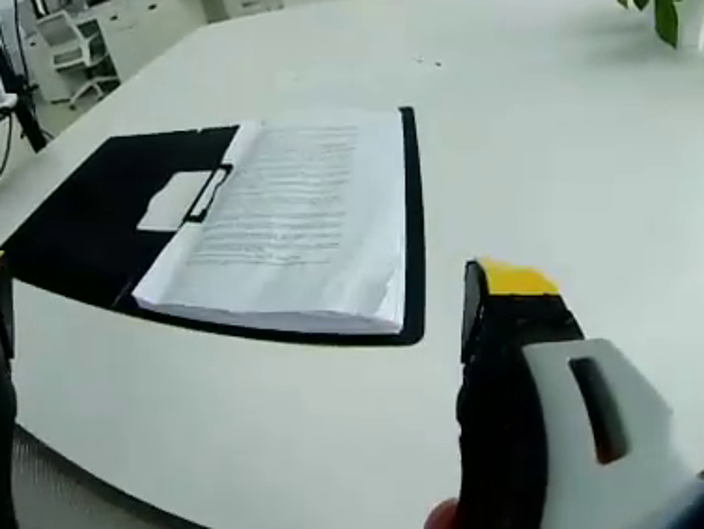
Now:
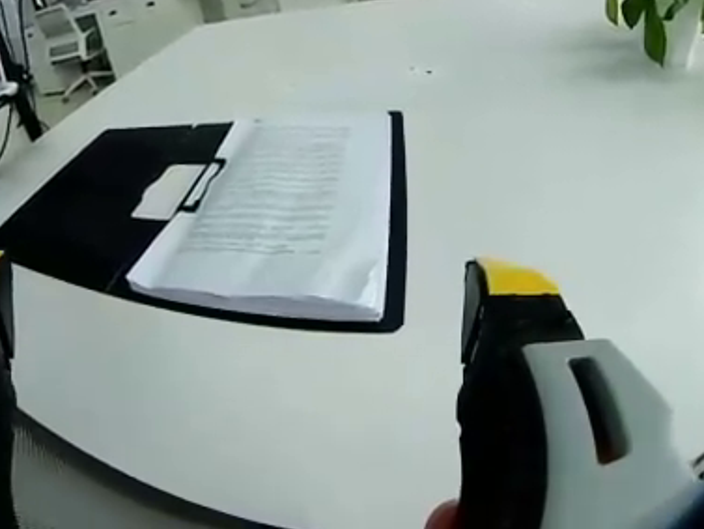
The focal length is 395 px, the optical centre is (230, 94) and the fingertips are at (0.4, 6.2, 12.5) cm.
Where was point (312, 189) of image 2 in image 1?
[322, 194]
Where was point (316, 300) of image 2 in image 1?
[330, 313]
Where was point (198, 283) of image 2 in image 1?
[207, 298]
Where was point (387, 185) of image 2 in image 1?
[401, 187]
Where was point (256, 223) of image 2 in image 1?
[266, 232]
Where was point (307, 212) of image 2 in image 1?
[318, 219]
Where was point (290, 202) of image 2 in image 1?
[300, 209]
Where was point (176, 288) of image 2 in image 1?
[184, 304]
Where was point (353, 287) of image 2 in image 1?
[369, 299]
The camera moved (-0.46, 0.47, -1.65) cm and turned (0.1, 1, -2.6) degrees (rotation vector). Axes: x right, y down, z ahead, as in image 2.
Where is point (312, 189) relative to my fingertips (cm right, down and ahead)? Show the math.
In image 1: (322, 194)
Lens distortion: small
Without the rotation = (322, 194) rotated by (-0.1, -1, 2.6) degrees = (310, 198)
Shift in y = 198 - 189 = 9 px, too small to triangulate
Depth by eye ≈ 37.4 cm
Right of the camera ≈ 8.0 cm
Down from the camera ≈ 9.4 cm
Offset = (right, down, depth) - fingertips = (8.0, 9.4, 37.4) - (0.4, 6.2, 12.5) = (7.6, 3.2, 24.9) cm
Between the fingers? no
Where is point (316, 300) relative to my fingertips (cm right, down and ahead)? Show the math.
In image 1: (330, 313)
Lens distortion: too large to triangulate
Depth by eye ≈ 24.8 cm
Right of the camera ≈ 6.1 cm
Down from the camera ≈ 14.6 cm
Offset = (right, down, depth) - fingertips = (6.1, 14.6, 24.8) - (0.4, 6.2, 12.5) = (5.7, 8.4, 12.3) cm
Between the fingers? no
